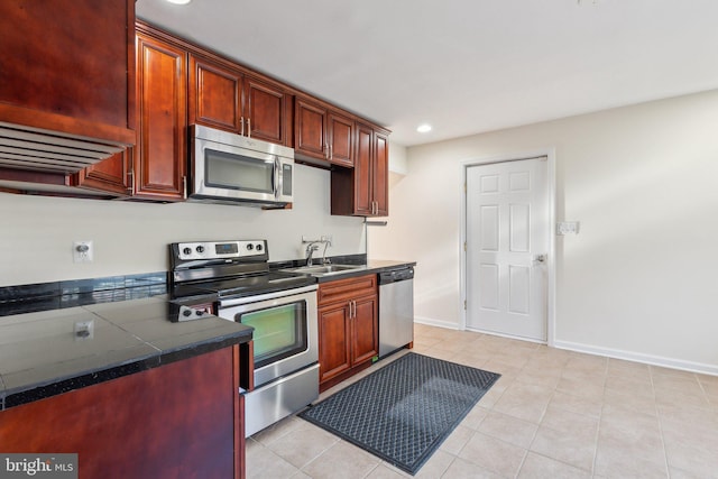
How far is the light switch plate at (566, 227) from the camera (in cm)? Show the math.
Endpoints: (556, 228), (580, 227)
Physical size ≈ 23.9 cm
Apparent size = √((580 − 556)² + (228 − 227)²) = 24 px
Focal length ≈ 350 px
Distance from the camera = focal length × physical size / apparent size = 350 × 23.9 / 24 = 348.5 cm
